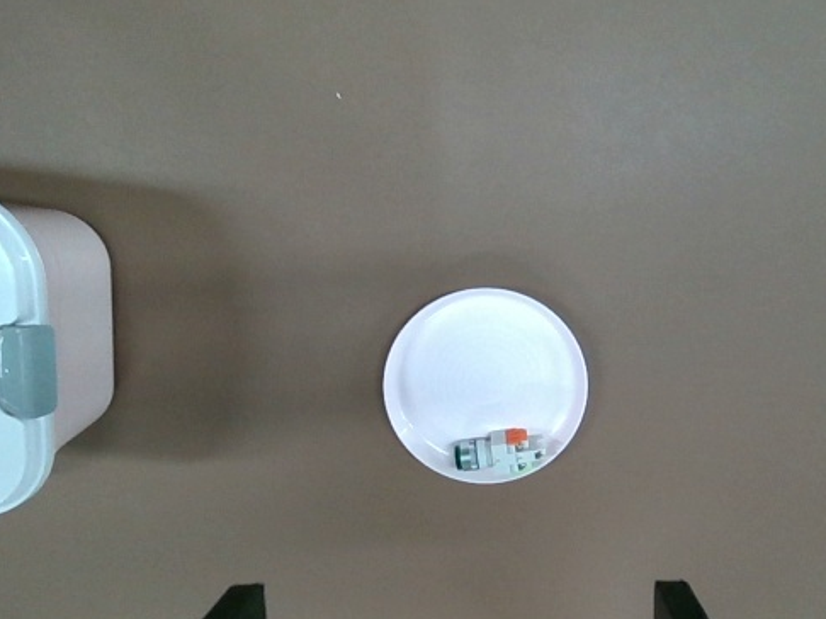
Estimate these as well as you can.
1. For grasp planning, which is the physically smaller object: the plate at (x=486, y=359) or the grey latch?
grey latch
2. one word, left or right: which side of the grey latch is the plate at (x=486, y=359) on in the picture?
right
